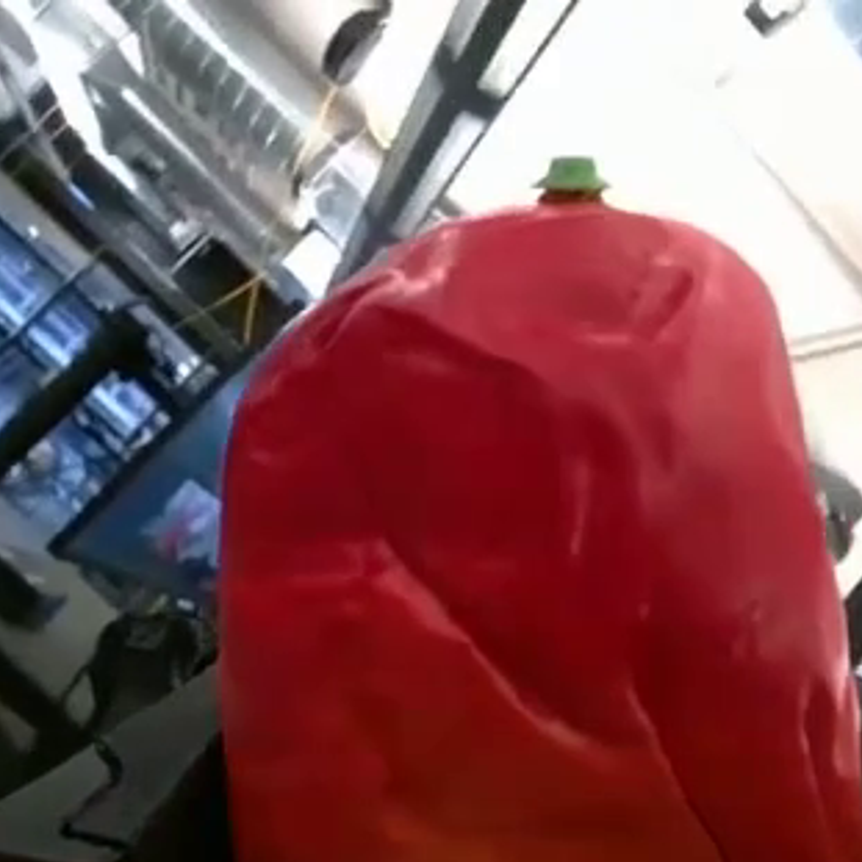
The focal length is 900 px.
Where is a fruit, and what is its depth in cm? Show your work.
Pixel: (552, 611)
Edge pixels: (220, 576), (835, 576)
Size in pixels = 835 - 220 = 615 px
True size ≈ 5.2 cm
Depth = focal length * true size / size in pixels = 900 * 5.2 / 615 = 7.6 cm
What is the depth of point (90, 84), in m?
4.583
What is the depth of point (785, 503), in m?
0.074
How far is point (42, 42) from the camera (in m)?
4.545
